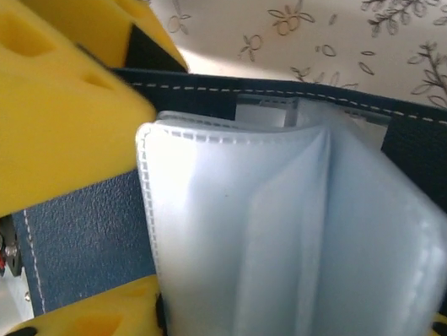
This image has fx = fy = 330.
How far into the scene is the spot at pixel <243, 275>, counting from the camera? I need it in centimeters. around 6.4 centimeters
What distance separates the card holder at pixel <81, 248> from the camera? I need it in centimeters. around 9.6 centimeters
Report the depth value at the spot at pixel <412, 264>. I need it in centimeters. around 4.4 centimeters
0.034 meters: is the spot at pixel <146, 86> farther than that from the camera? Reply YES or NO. YES
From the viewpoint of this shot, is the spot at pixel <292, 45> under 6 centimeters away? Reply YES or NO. NO
